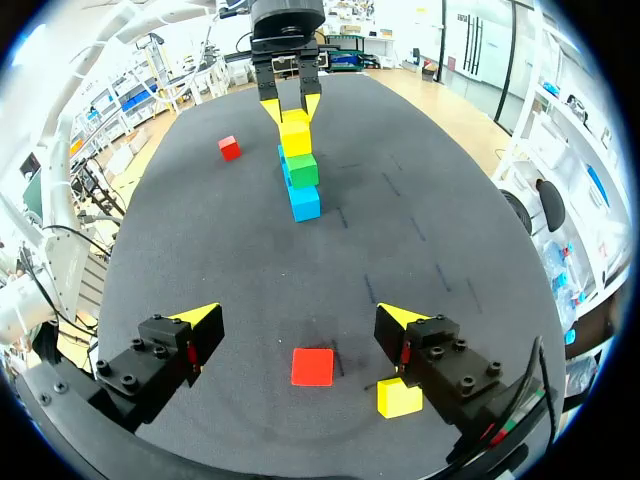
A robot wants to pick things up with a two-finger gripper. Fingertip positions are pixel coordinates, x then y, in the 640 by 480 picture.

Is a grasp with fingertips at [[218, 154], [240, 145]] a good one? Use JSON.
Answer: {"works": true}

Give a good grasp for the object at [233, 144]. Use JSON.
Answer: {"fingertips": [[217, 157], [244, 146]]}

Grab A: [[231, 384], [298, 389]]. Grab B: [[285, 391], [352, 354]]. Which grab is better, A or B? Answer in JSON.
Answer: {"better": "B", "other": "finger_hits_object"}

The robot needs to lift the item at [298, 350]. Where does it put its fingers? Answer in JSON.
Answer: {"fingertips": [[284, 365], [345, 365]]}

